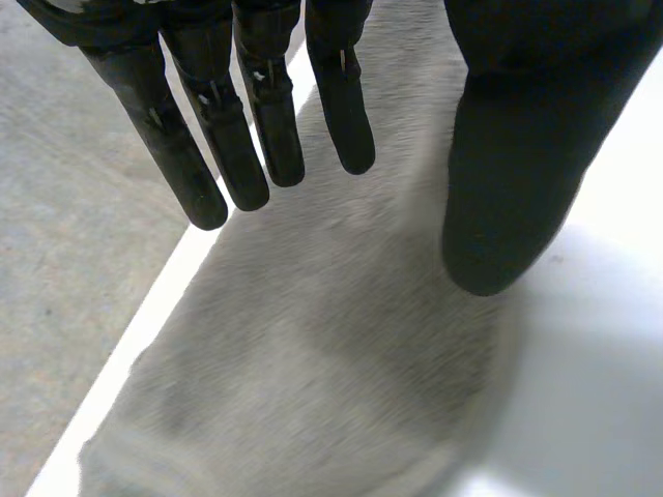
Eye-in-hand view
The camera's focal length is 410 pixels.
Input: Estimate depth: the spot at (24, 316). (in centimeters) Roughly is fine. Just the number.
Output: 54
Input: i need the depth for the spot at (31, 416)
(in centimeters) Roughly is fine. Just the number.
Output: 54
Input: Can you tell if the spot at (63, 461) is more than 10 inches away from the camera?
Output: yep
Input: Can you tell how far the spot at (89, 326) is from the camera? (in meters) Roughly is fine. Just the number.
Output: 0.58
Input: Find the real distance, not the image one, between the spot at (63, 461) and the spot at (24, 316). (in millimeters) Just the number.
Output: 194
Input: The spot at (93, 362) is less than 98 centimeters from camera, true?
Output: yep
